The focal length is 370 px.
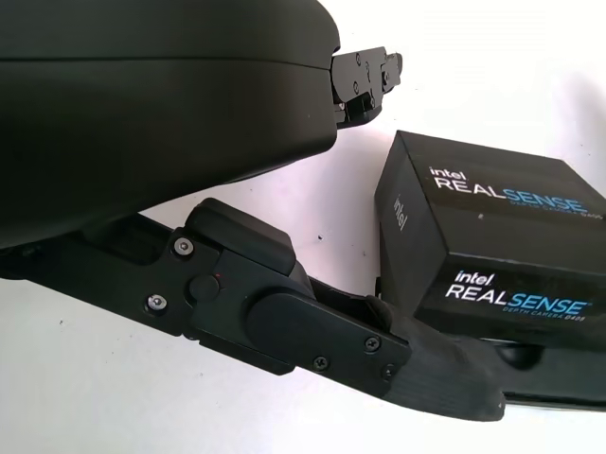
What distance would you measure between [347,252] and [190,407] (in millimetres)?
106

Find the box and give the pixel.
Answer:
(491, 255)

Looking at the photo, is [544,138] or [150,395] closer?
[150,395]

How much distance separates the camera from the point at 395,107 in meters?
0.237

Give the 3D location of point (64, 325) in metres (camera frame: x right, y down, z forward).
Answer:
(-0.106, 0.046, 0.165)

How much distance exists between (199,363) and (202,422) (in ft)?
0.080

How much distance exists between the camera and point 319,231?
0.202 meters

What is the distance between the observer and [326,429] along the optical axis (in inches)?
6.54

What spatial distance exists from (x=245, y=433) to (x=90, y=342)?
8.0 cm

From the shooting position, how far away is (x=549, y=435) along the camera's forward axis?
0.562 ft

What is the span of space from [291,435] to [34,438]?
104mm

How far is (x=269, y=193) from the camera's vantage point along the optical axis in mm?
205

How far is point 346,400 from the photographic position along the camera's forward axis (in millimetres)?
173

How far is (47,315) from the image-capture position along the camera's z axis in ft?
0.542

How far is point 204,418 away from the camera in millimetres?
162

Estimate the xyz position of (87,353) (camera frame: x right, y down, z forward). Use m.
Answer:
(-0.095, 0.057, 0.163)

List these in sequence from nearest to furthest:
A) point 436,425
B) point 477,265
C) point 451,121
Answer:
point 477,265 < point 436,425 < point 451,121
